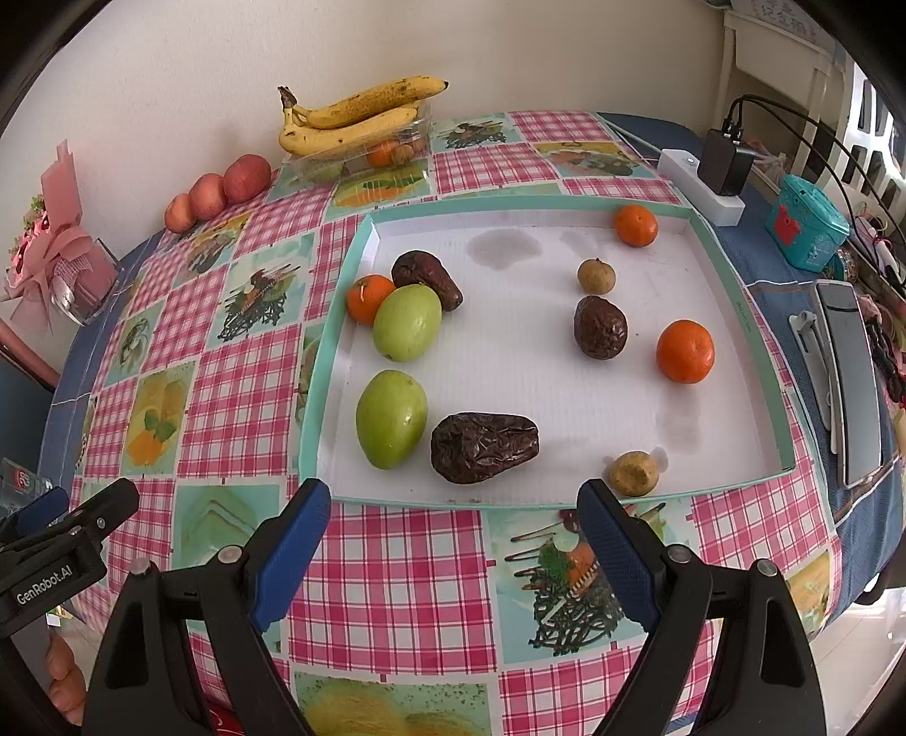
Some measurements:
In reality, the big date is 0.033 m wide.
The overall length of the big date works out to 0.054 m.
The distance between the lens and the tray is 0.258 m.
